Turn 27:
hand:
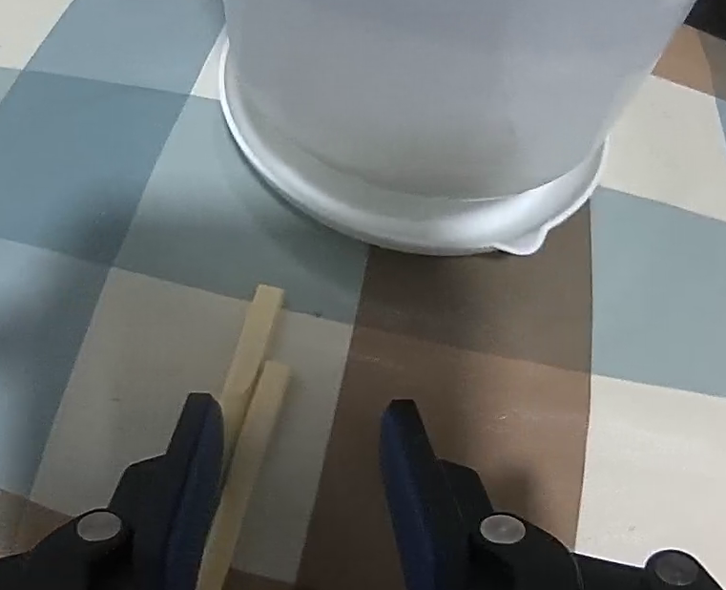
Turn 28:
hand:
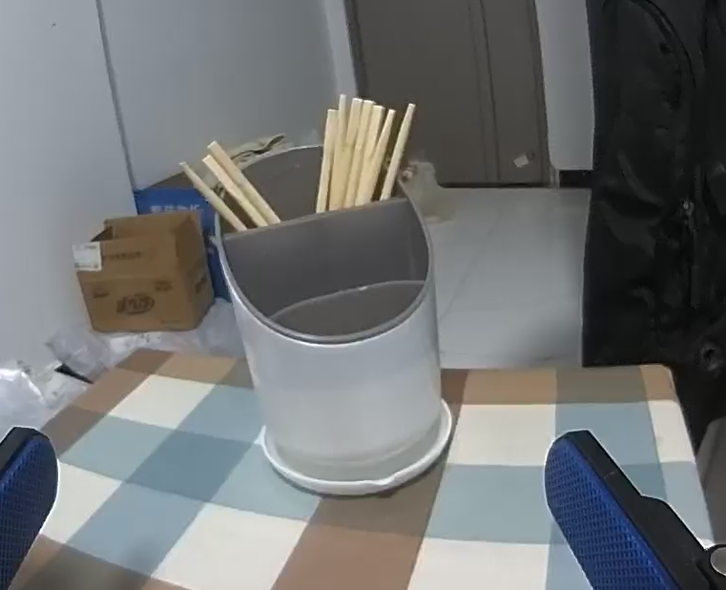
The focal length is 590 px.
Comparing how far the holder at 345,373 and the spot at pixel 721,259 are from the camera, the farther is the spot at pixel 721,259.
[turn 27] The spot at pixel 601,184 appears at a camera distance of 17.3 centimeters.
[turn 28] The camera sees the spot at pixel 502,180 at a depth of 256.6 centimeters.
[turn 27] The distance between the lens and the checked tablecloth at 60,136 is 15.6 centimeters.
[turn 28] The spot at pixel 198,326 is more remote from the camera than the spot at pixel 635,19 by 88.4 centimeters.
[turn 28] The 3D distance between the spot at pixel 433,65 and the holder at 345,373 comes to 243.7 centimeters.
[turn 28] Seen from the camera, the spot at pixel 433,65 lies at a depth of 245.8 centimeters.
